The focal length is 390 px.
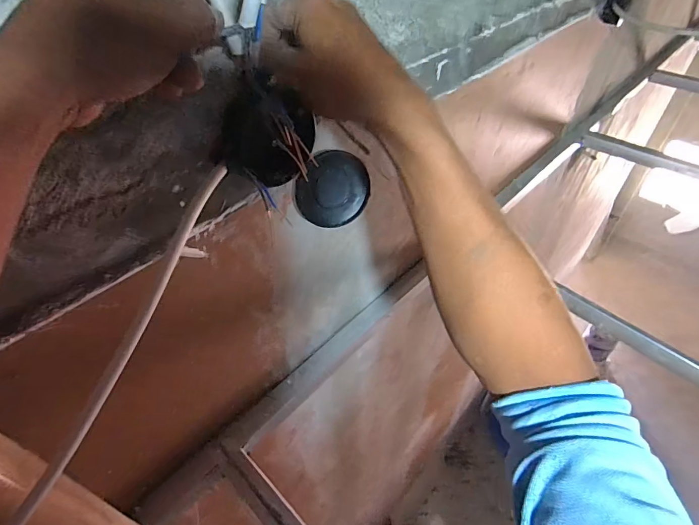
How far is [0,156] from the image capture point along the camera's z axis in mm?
170

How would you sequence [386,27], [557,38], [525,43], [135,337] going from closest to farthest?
[135,337] < [386,27] < [525,43] < [557,38]

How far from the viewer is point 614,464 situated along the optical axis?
0.728 ft

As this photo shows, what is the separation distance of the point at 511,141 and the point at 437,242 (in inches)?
25.69

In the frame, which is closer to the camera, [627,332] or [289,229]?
[289,229]

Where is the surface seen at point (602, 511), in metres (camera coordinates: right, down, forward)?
(0.131, 0.129, 0.203)

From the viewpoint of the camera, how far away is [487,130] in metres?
0.720

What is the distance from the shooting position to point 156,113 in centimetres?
29.3

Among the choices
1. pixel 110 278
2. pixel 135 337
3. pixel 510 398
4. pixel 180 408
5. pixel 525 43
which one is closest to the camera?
pixel 135 337

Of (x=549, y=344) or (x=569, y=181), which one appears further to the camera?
(x=569, y=181)

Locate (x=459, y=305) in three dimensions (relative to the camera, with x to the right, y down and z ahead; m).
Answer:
(0.080, 0.031, 0.287)

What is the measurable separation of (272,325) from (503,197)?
65.0 cm

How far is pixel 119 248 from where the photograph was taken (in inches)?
12.42

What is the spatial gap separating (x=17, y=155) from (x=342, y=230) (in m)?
0.388

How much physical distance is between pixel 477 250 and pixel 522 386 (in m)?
0.103

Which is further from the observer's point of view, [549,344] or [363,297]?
[363,297]

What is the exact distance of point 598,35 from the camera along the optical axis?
844 millimetres

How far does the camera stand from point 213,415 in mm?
525

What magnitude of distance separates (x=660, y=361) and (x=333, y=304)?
1.777 ft

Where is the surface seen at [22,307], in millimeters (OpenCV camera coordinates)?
(-233, 32, 279)

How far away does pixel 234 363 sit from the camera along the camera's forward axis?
51.2cm

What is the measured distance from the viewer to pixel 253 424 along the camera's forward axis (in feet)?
1.832

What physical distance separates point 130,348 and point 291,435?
536 millimetres
